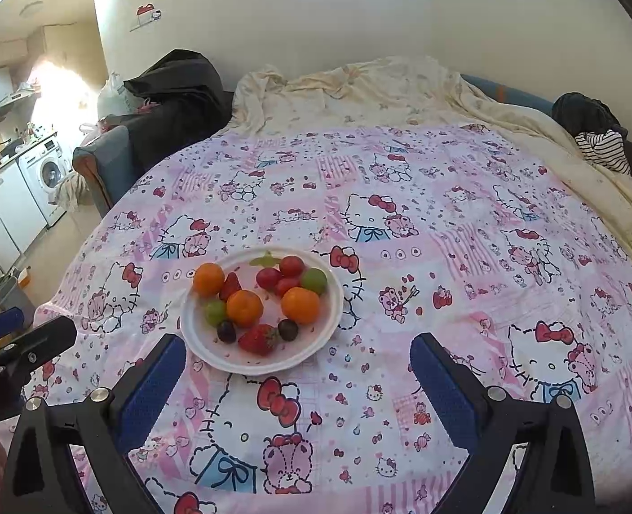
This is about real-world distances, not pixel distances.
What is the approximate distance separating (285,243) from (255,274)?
0.07m

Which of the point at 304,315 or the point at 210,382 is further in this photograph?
the point at 304,315

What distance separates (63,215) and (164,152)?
227.3cm

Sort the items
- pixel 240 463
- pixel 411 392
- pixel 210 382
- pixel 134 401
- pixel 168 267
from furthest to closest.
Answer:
pixel 168 267 > pixel 210 382 > pixel 411 392 > pixel 240 463 > pixel 134 401

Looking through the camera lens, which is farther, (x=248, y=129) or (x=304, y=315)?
(x=248, y=129)

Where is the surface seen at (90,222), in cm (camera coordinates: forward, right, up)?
(73.0, -78.7, 12.3)

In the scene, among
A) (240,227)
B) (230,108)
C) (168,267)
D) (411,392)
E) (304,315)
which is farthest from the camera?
(230,108)

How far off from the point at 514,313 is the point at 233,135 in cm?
92.3

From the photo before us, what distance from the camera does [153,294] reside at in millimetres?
354

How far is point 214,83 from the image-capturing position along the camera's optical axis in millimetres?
1071

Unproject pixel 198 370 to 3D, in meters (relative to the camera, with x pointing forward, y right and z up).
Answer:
(0.266, -0.127, -0.126)

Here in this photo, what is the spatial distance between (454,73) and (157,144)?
1.42 meters

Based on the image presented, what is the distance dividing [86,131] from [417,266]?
1.17 meters

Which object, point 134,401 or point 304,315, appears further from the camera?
point 304,315

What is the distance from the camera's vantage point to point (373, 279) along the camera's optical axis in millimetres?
351

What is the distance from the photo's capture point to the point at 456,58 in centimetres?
109.0

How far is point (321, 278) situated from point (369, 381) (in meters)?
0.14

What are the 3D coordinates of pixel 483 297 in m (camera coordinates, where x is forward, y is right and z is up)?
(0.297, 0.209, -0.049)

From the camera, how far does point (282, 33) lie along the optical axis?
3.838 feet

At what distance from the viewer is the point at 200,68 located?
1.02m

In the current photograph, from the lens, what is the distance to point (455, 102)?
1.04 m

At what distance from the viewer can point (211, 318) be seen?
1.016 feet

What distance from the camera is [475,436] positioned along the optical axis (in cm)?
5.6
